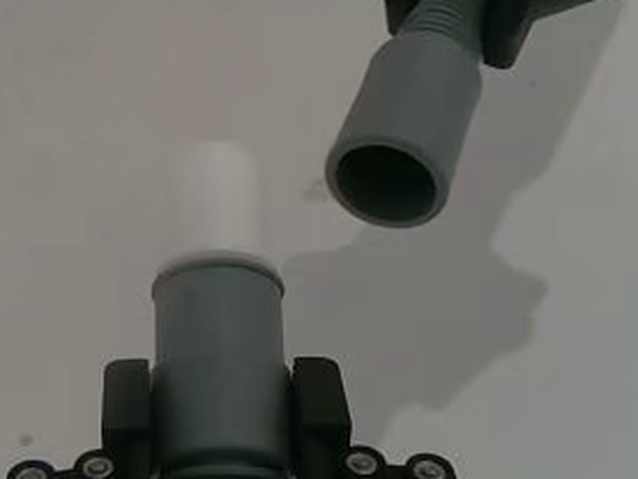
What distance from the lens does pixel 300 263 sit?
0.382 m

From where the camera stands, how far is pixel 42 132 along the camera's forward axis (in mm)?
510

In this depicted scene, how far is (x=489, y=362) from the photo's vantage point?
0.326 meters

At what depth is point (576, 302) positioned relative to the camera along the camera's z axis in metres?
0.332

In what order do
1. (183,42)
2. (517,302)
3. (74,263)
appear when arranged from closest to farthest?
(517,302), (74,263), (183,42)

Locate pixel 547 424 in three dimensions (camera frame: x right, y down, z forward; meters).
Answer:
(0.073, 0.060, 0.303)

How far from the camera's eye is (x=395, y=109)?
21.1cm

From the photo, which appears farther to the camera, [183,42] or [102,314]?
[183,42]

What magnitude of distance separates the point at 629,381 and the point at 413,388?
0.070 meters

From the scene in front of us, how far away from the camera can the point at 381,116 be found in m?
0.210

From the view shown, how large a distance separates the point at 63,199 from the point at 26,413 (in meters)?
0.135

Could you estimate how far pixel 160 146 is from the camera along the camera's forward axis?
46.6 cm

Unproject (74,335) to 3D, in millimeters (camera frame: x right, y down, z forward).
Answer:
(-109, 43, 395)

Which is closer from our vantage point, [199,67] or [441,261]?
[441,261]

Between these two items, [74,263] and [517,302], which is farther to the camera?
[74,263]

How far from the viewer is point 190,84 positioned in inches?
19.51

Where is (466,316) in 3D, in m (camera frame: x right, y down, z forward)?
(0.053, 0.029, 0.341)

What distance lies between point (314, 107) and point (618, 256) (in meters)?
0.168

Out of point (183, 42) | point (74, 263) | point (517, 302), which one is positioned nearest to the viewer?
point (517, 302)

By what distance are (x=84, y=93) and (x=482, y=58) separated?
0.333 metres

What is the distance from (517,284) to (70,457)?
0.184 m

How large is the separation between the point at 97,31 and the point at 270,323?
435mm

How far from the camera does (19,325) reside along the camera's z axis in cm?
40.9
